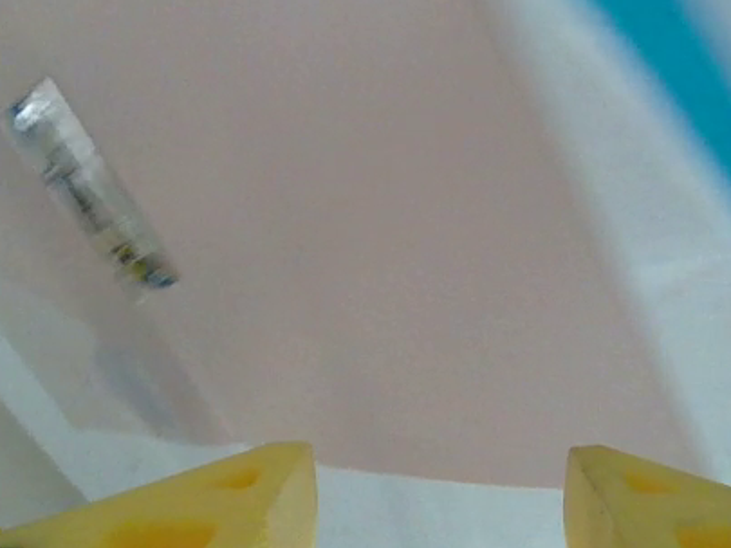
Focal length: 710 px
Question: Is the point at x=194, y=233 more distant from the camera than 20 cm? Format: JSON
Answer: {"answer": true}

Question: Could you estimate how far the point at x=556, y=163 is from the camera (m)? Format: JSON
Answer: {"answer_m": 0.168}

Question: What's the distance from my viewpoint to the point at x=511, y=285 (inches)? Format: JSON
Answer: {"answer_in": 8.0}

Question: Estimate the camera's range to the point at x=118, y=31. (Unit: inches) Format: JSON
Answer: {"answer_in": 9.6}

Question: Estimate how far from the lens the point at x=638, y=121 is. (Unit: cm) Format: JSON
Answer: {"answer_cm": 14.9}

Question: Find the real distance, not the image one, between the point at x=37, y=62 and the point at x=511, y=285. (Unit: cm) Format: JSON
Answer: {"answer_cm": 21.1}

